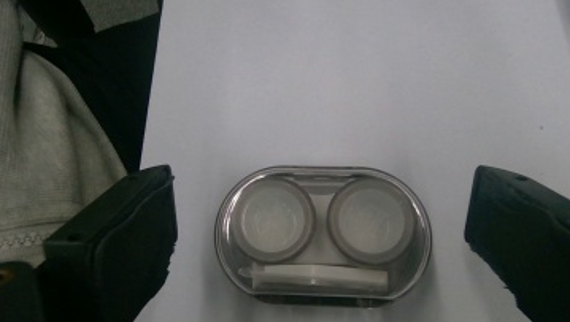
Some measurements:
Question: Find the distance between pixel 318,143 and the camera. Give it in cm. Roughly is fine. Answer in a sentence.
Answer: Along the camera's viewing axis, pixel 318,143 is 13 cm out.

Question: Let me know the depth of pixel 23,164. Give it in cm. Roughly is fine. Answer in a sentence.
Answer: The estimated depth of pixel 23,164 from the camera is 16 cm.

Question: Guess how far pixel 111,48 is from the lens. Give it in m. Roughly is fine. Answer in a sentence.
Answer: Seen from the camera, pixel 111,48 lies at a depth of 0.27 m.

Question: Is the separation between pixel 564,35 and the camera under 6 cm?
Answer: no

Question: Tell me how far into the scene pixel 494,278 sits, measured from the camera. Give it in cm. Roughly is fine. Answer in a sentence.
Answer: In this image, the depth of pixel 494,278 is roughly 11 cm.

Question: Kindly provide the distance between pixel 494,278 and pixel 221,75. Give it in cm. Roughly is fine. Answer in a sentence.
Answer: A string stretched from pixel 494,278 to pixel 221,75 would measure 12 cm.

